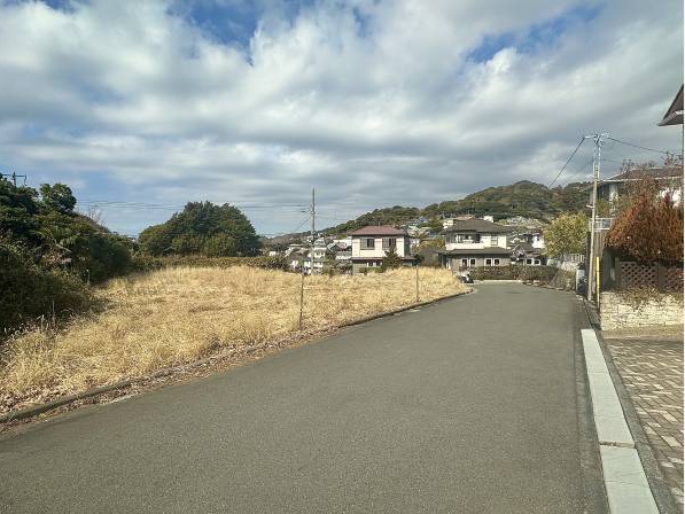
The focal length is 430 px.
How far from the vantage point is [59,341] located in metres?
8.13

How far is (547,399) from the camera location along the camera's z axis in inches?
214

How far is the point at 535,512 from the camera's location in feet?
9.74

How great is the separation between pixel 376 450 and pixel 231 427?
1.61m

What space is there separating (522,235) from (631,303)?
66318 mm

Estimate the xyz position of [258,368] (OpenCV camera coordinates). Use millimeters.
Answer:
(-1383, 1848, 7111)

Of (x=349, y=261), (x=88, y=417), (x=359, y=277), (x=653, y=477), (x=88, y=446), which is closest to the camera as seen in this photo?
(x=653, y=477)

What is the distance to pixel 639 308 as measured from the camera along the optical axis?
9.82 metres

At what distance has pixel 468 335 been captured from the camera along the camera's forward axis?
10.1m

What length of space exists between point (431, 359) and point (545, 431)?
328cm

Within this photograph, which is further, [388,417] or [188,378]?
[188,378]

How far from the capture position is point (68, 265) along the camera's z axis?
1784cm

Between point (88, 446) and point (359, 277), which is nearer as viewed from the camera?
point (88, 446)

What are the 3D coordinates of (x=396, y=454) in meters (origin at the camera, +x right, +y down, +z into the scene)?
(0.48, 1.76, 3.84)

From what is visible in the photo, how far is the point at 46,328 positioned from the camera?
28.9 feet

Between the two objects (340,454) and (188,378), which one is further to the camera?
(188,378)

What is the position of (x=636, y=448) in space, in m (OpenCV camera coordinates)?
(2.70, 1.76, 3.97)

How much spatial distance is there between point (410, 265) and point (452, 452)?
50.3m

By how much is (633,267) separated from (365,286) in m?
14.7

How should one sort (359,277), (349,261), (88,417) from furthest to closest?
(349,261)
(359,277)
(88,417)

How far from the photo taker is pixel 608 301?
33.3 feet

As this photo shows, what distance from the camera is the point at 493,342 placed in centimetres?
925

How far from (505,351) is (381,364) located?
2665mm
